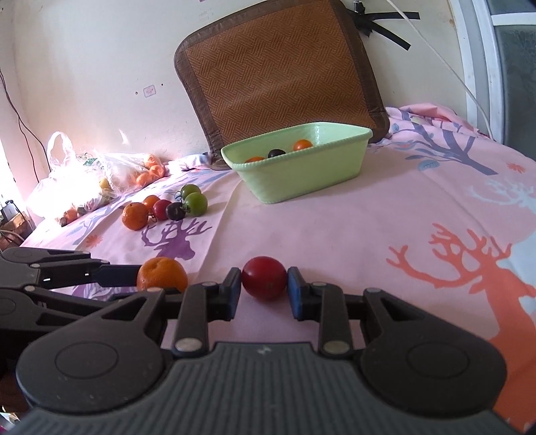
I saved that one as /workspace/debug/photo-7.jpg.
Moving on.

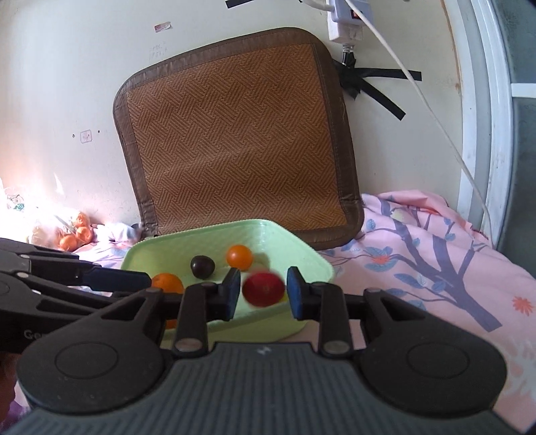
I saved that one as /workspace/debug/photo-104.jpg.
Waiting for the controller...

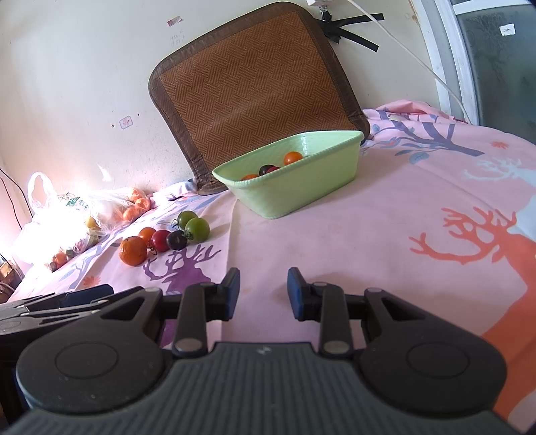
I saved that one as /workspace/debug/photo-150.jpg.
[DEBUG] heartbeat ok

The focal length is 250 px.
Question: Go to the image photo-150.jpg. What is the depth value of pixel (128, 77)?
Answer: 44.4 centimetres

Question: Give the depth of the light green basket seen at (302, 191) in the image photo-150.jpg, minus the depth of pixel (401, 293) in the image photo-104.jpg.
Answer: 4.9 centimetres

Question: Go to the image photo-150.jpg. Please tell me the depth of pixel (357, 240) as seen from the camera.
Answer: 18.7 centimetres

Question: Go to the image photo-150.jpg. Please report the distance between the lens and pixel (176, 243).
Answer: 27.3 centimetres

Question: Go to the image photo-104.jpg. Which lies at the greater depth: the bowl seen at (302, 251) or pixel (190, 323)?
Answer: the bowl seen at (302, 251)

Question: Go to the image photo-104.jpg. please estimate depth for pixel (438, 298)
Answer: 18.6 centimetres

